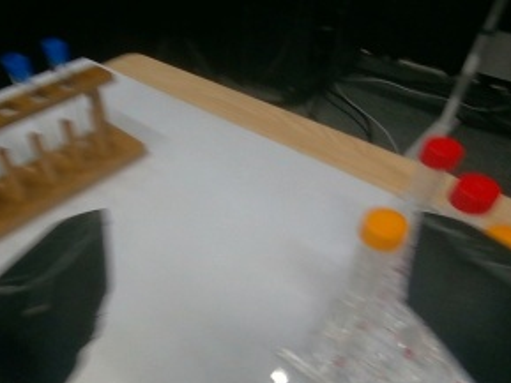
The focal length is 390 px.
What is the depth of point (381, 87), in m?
1.83
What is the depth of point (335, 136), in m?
0.48
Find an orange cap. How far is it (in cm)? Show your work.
Location: (384, 223)
Endpoints: (384, 209), (384, 251)
Apparent size = 251 - 209 = 42 px
Physical size ≈ 2.1 cm
Distance from the camera = focal length · physical size / apparent size = 390 · 2.1 / 42 = 19.5 cm
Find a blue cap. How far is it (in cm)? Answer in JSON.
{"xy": [16, 66], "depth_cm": 31.9}
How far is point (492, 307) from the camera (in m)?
0.07
